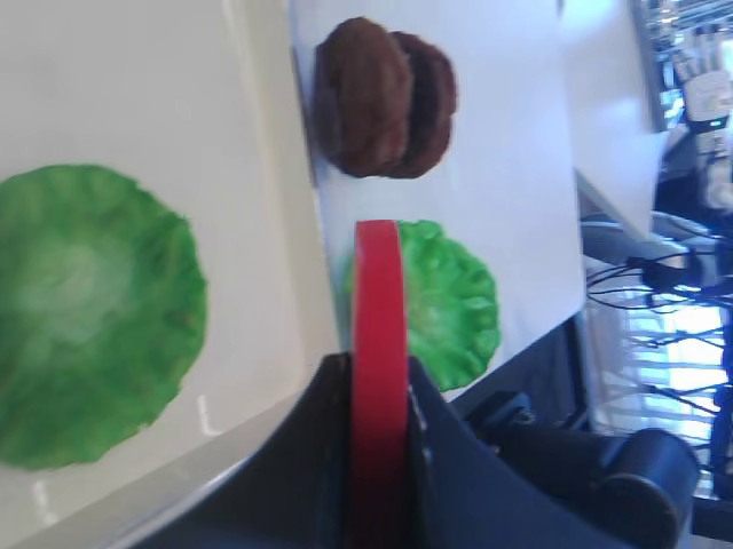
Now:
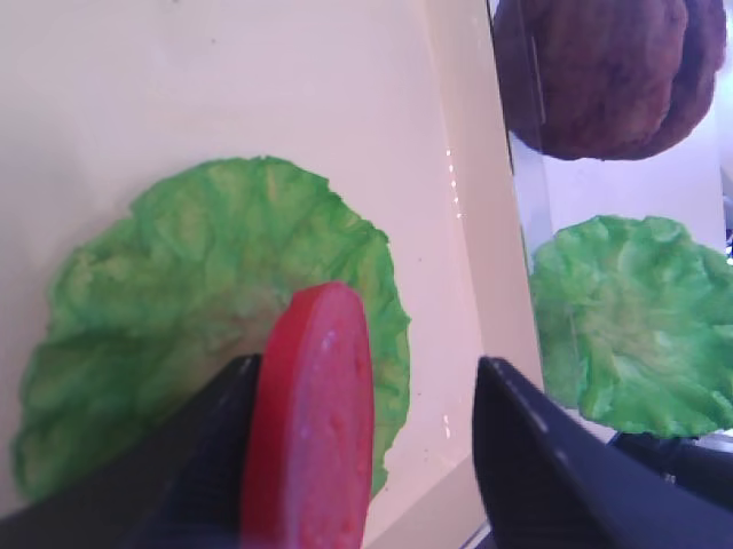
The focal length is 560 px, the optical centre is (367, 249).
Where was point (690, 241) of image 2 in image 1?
[444, 237]
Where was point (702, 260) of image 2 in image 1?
[453, 251]
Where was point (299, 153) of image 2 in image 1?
[132, 164]
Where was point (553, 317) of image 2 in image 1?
hidden
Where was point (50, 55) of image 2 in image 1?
out of view
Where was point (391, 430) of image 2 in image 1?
[188, 360]
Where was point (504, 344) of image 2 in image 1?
[313, 313]
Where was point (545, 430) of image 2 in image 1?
on the gripper
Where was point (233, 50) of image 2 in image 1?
[81, 94]
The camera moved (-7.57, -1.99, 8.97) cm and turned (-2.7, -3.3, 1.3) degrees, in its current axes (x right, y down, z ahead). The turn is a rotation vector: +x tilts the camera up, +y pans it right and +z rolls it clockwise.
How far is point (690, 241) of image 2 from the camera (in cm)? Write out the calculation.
In image 1: (444, 237)
Lens distortion: small
Without the rotation = (444, 237) rotated by (2.7, 3.3, -1.3) degrees = (477, 208)
Disparity in x = 477 - 690 = -213 px
Pixels from centre = 477 - 367 = 110 px
Depth = (focal length * move right - pixels from centre * move ahead) / disparity = (560 * (-7.57) - 110 * 8.97) / (-213) = (-4239.2 - 986.7) / (-213) = -5225.9 / (-213) = 24.5 cm
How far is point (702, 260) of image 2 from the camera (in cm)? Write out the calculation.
In image 1: (453, 251)
Lens distortion: small
Without the rotation = (453, 251) rotated by (2.7, 3.3, -1.3) degrees = (486, 222)
Disparity in x = 486 - 702 = -216 px
Pixels from centre = 486 - 367 = 119 px
Depth = (focal length * move right - pixels from centre * move ahead) / disparity = (560 * (-7.57) - 119 * 8.97) / (-216) = (-4239.2 - 1067.43) / (-216) = -5306.63 / (-216) = 24.6 cm
